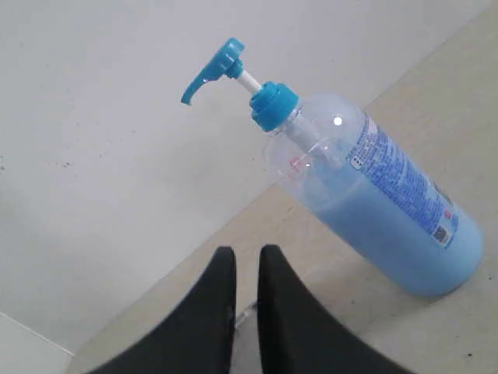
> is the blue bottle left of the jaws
no
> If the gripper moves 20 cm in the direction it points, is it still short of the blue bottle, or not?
no
